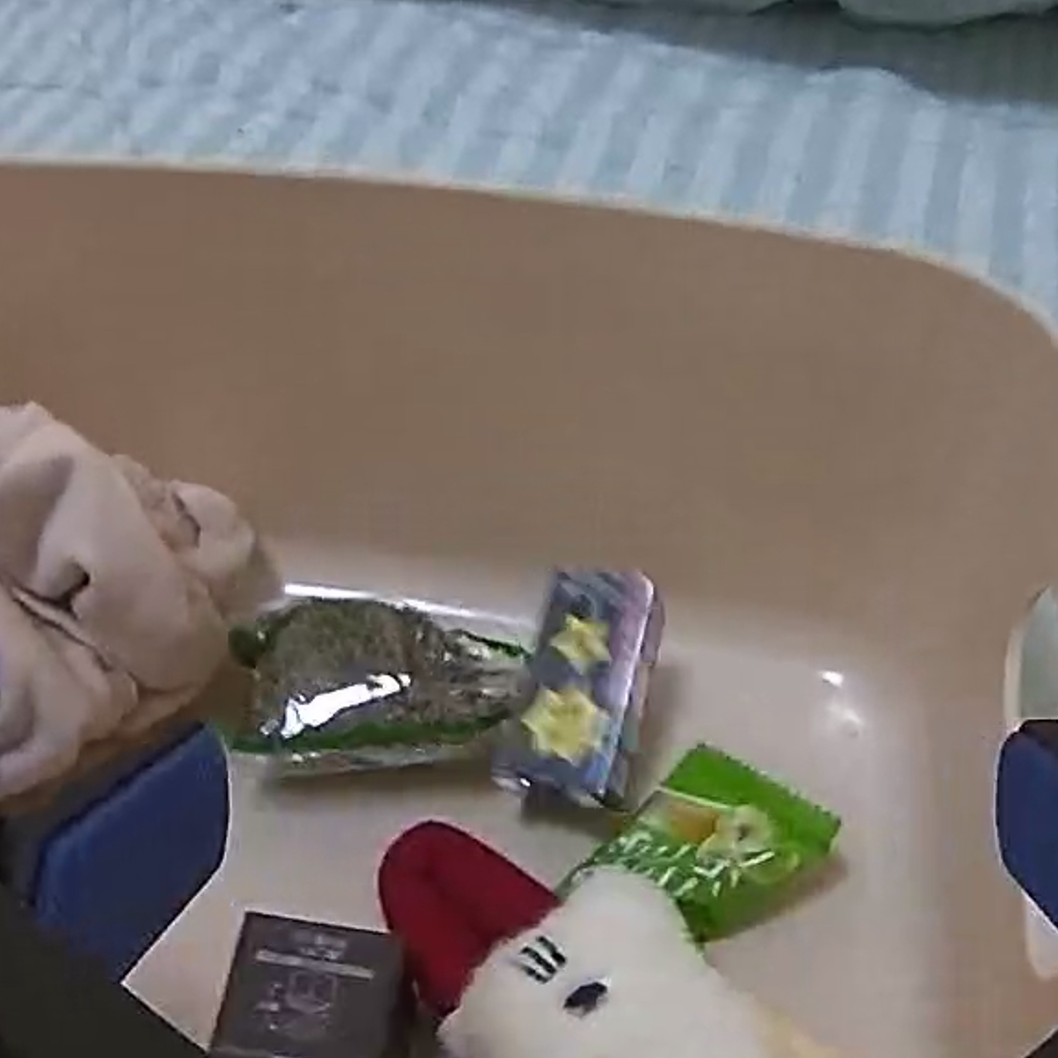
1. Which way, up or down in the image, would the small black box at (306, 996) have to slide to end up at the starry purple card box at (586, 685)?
up
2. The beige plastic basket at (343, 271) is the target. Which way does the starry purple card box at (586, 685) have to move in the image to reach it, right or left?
left
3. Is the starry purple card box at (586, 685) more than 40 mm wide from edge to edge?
no
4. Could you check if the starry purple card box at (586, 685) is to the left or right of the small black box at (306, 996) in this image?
right
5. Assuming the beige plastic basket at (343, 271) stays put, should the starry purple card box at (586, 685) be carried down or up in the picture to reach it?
up
